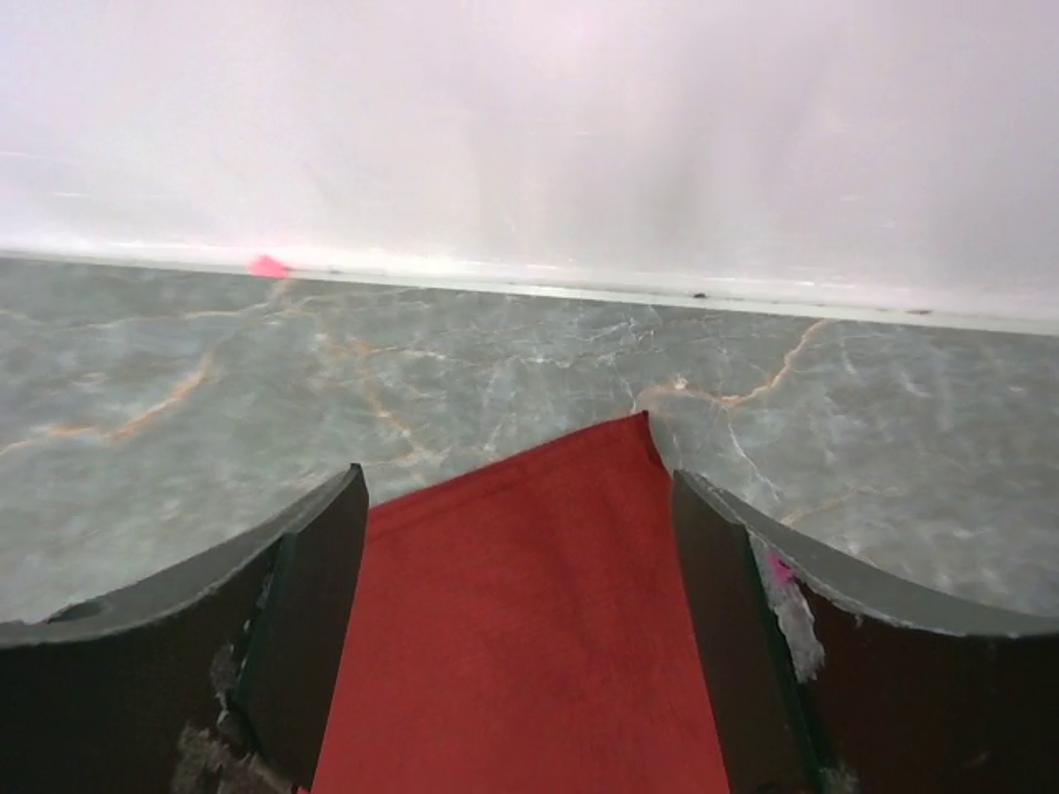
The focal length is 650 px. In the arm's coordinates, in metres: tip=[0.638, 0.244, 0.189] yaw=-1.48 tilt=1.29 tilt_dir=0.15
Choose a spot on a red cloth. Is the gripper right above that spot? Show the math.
Red cloth: pixel (520, 657)
Going straight down, the gripper lands at: (593, 586)
Error right in the image ≈ -0.035 m
Error up in the image ≈ -0.030 m
Image right, in the arm's axes = (cos(yaw), sin(yaw)) = (cos(-1.48), sin(-1.48)) = (0.091, -0.996)
Image up, in the arm's axes = (-sin(yaw), cos(yaw)) = (0.996, 0.091)
Move = error right · image right + error up · image up = -0.035 · (0.091, -0.996) + (-0.030) · (0.996, 0.091) = (-0.033, 0.032) m
Target = tip + move = (0.638, 0.244) + (-0.033, 0.032) = (0.605, 0.276) m
Length of the move = √((-0.033)² + 0.032²) = 0.046 m
Lined up (within 0.02 m)? 0.046 ≥ 0.02, so no
